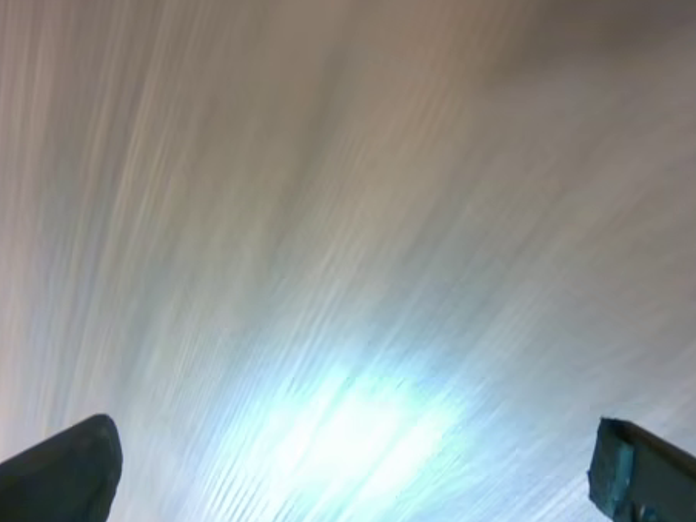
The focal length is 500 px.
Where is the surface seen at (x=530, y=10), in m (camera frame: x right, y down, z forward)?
(0.051, -0.069, 0.135)

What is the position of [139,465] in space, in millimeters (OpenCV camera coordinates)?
(-119, 117, 287)

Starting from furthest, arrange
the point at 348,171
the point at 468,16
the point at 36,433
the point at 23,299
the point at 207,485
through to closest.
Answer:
1. the point at 36,433
2. the point at 23,299
3. the point at 207,485
4. the point at 348,171
5. the point at 468,16

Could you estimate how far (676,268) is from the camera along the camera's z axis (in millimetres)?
132

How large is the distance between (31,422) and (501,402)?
323 mm

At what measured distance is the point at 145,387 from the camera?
0.873 ft

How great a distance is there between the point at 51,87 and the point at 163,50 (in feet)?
0.266

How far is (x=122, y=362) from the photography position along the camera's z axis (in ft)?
0.890

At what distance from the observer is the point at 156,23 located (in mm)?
204

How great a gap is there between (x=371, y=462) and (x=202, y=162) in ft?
0.463

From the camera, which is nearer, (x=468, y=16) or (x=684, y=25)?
(x=684, y=25)

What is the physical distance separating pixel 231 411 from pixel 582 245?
0.172m

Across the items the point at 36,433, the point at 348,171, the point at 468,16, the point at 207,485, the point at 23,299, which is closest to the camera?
the point at 468,16

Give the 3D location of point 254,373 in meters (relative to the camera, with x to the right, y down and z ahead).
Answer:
(-0.041, 0.050, 0.223)

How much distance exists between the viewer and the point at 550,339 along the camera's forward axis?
6.04 inches

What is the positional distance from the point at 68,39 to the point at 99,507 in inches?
8.75

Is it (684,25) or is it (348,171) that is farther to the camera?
(348,171)

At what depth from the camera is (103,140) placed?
23.7 cm

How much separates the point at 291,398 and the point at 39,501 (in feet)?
0.477

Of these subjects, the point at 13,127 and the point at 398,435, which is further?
the point at 13,127

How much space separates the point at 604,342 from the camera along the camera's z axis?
0.478 ft

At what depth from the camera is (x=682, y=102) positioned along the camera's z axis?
0.403ft

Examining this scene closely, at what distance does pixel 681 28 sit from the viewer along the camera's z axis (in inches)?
4.71
